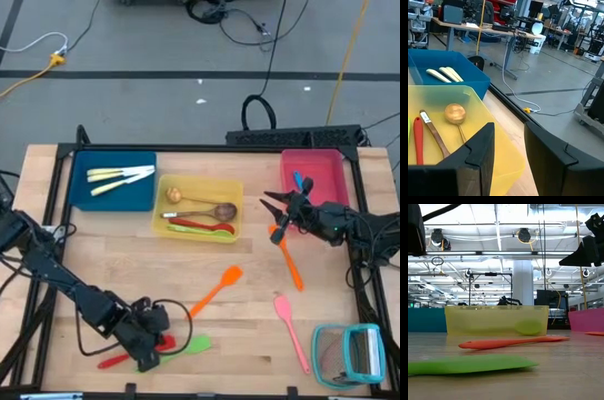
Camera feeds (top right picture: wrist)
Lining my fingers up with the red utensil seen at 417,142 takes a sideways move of 145 mm left.
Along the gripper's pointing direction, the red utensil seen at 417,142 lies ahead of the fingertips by 170 mm.
